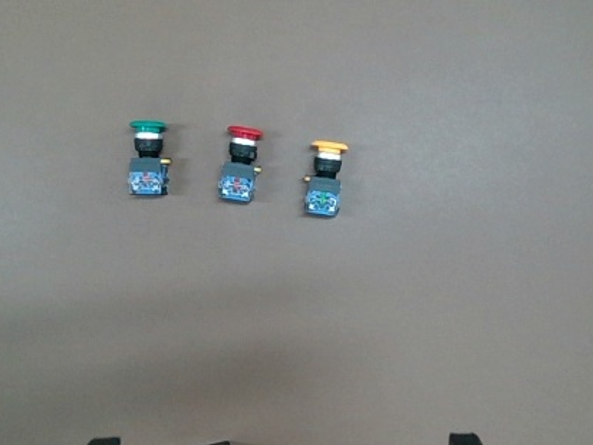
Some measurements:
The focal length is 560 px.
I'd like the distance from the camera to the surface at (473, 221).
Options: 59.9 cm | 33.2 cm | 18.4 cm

59.9 cm

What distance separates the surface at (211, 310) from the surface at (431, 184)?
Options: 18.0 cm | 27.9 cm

27.9 cm

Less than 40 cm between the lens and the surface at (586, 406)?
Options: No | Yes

No

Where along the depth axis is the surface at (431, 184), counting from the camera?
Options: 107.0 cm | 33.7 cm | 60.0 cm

60.0 cm

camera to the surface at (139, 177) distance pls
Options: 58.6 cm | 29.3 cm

58.6 cm

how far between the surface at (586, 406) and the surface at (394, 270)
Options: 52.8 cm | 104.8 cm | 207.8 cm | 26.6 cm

26.6 cm

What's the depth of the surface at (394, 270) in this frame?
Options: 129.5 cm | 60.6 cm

60.6 cm

